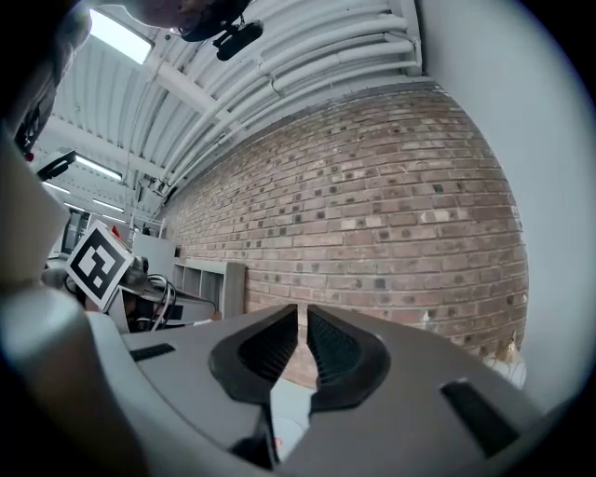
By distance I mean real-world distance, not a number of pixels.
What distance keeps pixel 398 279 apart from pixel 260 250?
26.04 inches

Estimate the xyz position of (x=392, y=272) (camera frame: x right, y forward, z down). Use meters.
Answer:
(0.331, 0.447, 0.129)

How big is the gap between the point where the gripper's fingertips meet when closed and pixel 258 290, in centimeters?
67.6

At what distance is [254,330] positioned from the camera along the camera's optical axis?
6.6 cm

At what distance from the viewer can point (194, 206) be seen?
145.7 centimetres

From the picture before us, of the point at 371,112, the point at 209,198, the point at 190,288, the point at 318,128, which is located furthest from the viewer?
the point at 209,198

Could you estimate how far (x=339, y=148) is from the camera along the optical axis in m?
0.672

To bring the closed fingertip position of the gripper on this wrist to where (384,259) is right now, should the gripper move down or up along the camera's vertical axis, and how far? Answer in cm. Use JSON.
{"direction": "down", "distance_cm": 3.0}

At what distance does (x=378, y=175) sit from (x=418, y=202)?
204 mm

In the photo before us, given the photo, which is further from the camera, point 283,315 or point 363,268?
point 363,268

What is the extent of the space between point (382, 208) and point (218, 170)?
1.603m

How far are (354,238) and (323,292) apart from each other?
248 millimetres

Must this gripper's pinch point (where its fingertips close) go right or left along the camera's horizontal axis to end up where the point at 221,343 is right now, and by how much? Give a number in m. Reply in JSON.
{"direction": "left", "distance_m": 0.029}

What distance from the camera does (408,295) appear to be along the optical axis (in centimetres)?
40.2

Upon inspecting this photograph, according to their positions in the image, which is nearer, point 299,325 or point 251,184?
point 299,325

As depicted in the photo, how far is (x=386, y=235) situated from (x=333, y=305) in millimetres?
337

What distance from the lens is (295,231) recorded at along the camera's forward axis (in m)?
0.677

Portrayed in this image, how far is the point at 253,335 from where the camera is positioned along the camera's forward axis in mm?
61

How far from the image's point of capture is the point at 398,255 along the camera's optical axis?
0.451 m

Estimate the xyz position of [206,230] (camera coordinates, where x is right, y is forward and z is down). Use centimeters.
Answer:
(-84.8, 113.3, -5.6)

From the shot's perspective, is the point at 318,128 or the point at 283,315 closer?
the point at 283,315

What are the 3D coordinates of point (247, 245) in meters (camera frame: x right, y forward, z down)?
(-0.321, 0.820, 0.053)

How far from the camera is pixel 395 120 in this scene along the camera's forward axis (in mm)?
550

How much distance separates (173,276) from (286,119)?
66.57 inches

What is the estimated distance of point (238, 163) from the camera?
3.753ft

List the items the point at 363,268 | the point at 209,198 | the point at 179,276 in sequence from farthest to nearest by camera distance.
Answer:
the point at 209,198 > the point at 179,276 > the point at 363,268

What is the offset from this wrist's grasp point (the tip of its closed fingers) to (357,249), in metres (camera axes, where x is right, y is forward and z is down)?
(0.228, 0.421, -0.004)
